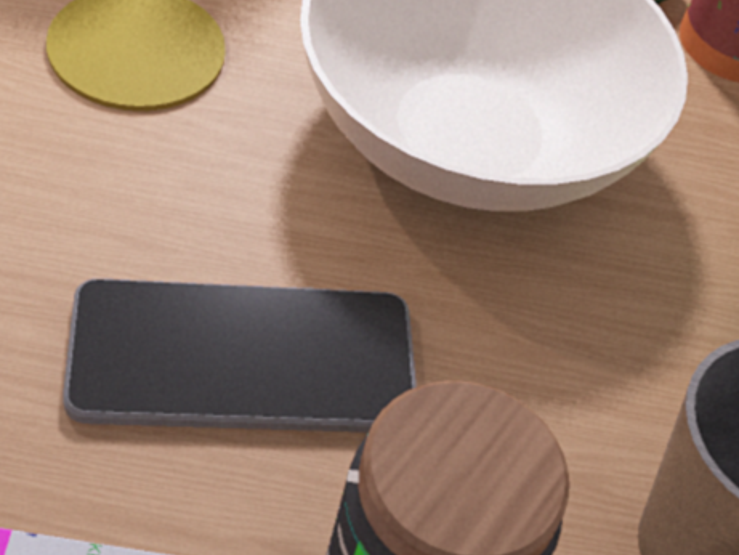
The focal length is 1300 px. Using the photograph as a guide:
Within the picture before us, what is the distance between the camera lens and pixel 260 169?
2.056ft

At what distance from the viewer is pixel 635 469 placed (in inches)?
21.75

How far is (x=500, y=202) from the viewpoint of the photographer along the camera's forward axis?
0.58 m

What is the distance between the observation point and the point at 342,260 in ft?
1.97

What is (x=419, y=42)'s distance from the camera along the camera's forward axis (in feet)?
2.24

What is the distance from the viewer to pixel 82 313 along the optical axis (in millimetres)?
550

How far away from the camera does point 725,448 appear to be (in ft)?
1.73

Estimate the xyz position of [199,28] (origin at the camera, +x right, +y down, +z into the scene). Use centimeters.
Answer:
(-8.9, -13.0, 67.6)

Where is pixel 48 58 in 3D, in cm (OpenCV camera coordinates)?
(-16.0, -10.9, 64.8)

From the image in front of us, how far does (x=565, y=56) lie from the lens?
2.240 ft

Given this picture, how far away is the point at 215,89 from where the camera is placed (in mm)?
656
